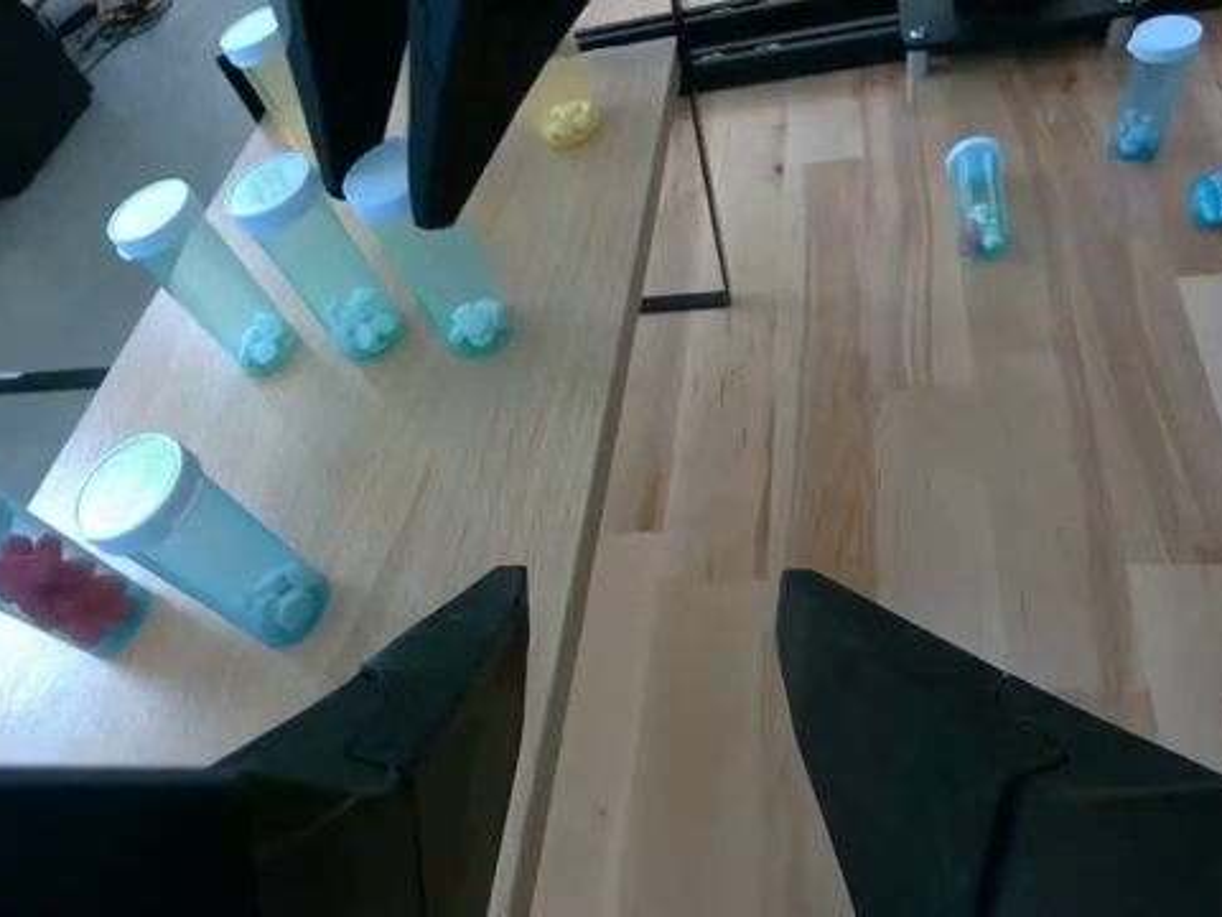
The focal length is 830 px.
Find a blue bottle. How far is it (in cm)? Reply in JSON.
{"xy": [156, 513], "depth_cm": 16.2}
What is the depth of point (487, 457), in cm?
22.5
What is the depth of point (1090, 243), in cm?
38.8
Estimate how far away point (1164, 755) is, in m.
0.062
